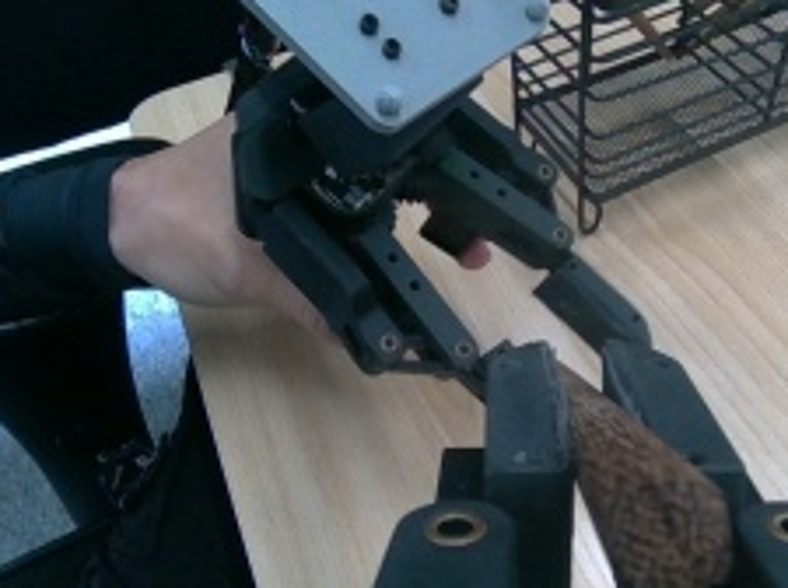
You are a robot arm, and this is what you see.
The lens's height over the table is 26 centimetres.
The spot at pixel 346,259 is 11 centimetres above the table.
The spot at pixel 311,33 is 17 centimetres above the table.
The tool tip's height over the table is 17 centimetres.
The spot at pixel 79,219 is 9 centimetres above the table.
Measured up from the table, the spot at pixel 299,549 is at 0 centimetres.
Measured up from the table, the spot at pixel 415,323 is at 9 centimetres.
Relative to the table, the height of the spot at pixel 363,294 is 10 centimetres.
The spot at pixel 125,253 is 8 centimetres above the table.
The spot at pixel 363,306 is 10 centimetres above the table.
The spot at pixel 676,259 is 0 centimetres above the table.
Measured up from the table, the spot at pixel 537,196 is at 9 centimetres.
